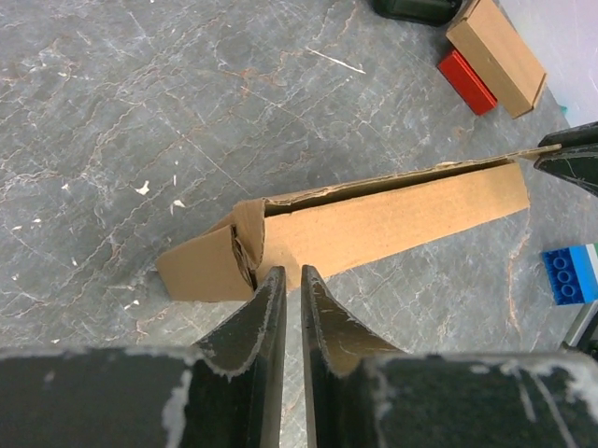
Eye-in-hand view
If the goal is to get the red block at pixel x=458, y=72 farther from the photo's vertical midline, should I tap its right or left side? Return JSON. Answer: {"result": "left"}
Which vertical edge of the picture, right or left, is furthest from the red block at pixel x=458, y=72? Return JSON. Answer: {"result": "left"}
